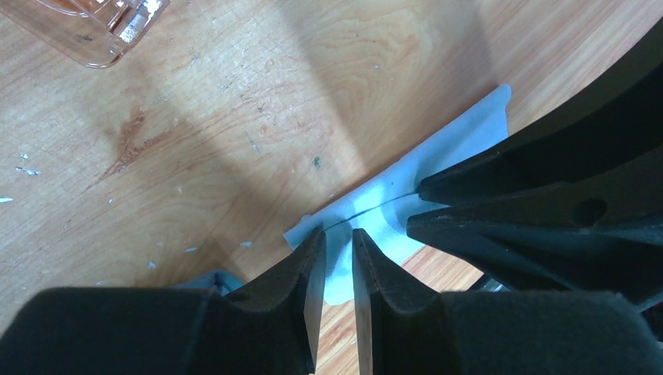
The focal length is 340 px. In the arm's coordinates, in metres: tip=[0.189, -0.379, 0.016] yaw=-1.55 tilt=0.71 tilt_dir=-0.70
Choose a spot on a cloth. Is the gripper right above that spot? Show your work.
Cloth: at (376, 208)
Where the gripper would land: (331, 228)
Gap right in the picture: about 0.024 m
Gap up in the picture: about 0.005 m
Picture right, in the arm's axes = (cos(yaw), sin(yaw)) = (cos(-1.55), sin(-1.55)) = (0.021, -1.000)
Picture up, in the arm's axes = (-sin(yaw), cos(yaw)) = (1.000, 0.021)
Move = gap right * picture right + gap up * picture up = 0.024 * (0.021, -1.000) + 0.005 * (1.000, 0.021) = (0.006, -0.024) m
New position = tip + move = (0.189, -0.379) + (0.006, -0.024) = (0.195, -0.403) m
Length of the move = sqrt(0.006^2 + (-0.024)^2) = 0.025 m
Lined up (within 0.02 m)? 0.025 >= 0.02, so no
